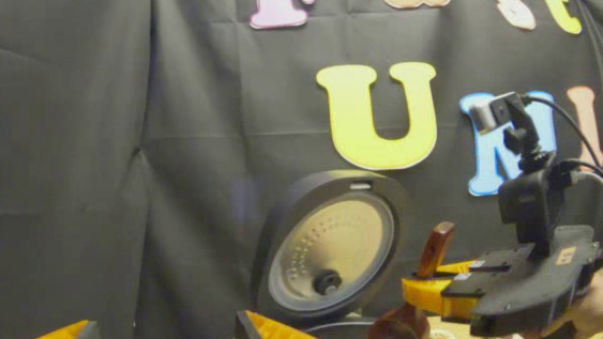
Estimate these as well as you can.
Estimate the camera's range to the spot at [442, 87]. The spot at [442, 87] has a depth from the camera of 0.964 m.
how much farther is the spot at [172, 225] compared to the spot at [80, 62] The extra depth of the spot at [172, 225] over the spot at [80, 62] is 0.209 m.
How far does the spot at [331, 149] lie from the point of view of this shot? The camera sees the spot at [331, 149] at a depth of 0.956 m.
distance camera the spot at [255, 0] The z-distance from the camera to the spot at [255, 0] is 1.052 m.
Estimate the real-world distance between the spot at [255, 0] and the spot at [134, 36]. The direct distance between the spot at [255, 0] and the spot at [134, 36] works out to 0.447 m.
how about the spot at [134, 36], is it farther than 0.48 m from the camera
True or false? True.
